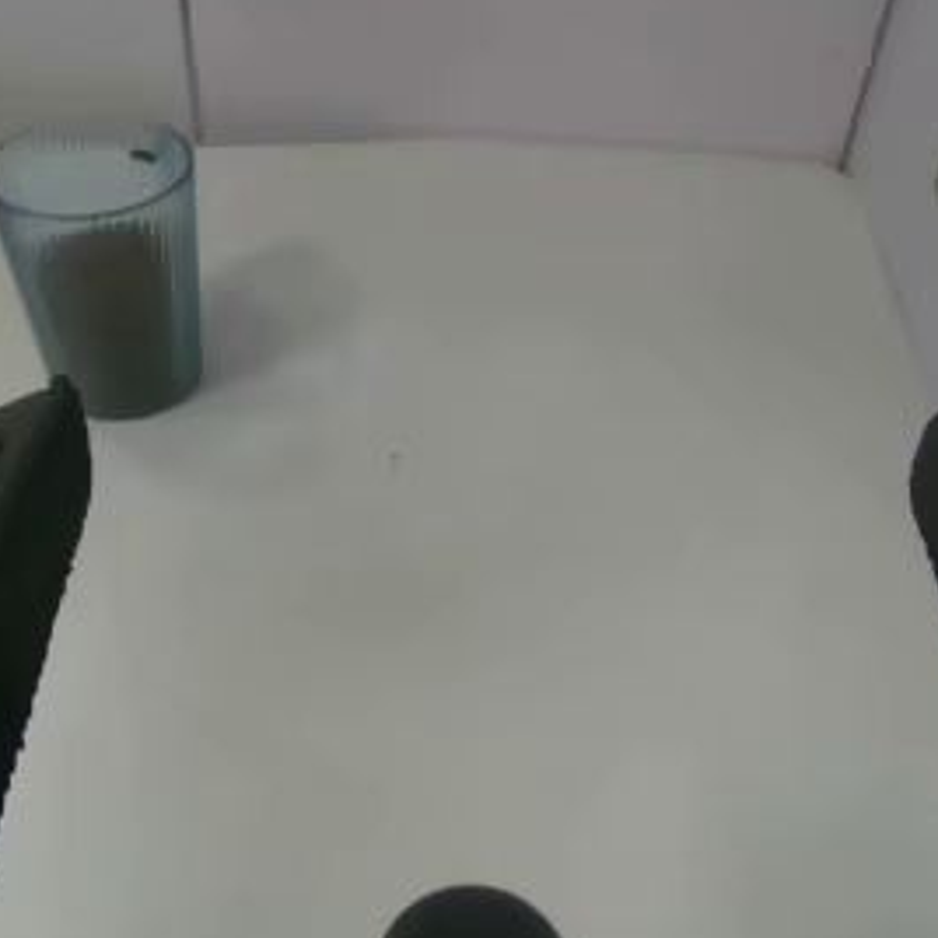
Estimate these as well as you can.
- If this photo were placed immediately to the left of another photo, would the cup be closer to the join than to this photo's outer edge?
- no
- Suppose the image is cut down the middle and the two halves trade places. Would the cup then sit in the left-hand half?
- no
